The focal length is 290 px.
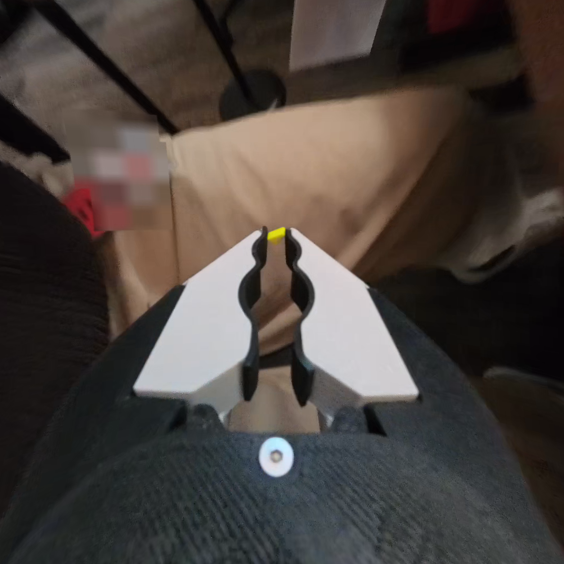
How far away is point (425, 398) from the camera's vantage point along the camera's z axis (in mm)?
66

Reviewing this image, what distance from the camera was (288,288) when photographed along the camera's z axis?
242 mm

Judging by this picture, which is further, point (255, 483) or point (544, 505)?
point (544, 505)

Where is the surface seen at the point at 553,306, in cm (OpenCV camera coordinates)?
(57.9, 4.7, 63.4)

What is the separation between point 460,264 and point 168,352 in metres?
0.417

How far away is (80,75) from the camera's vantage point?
127.3 cm

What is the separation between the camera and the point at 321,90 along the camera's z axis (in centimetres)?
88.5

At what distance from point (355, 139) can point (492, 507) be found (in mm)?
239

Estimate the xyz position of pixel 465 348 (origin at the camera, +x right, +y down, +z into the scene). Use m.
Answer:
(0.413, 0.146, 0.678)

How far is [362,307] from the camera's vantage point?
8.8cm

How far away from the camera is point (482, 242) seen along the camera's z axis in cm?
35.8

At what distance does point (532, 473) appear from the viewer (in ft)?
0.795

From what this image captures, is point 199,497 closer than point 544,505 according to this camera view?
Yes

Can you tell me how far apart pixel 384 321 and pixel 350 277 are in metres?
0.021

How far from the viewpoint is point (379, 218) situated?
0.245m

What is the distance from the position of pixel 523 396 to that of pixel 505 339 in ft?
1.063

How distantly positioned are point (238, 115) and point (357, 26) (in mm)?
467

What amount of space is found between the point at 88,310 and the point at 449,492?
21.3 cm

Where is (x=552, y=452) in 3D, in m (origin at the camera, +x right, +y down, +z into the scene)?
(0.226, 0.141, 0.261)

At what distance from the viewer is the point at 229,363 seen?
7.1 centimetres
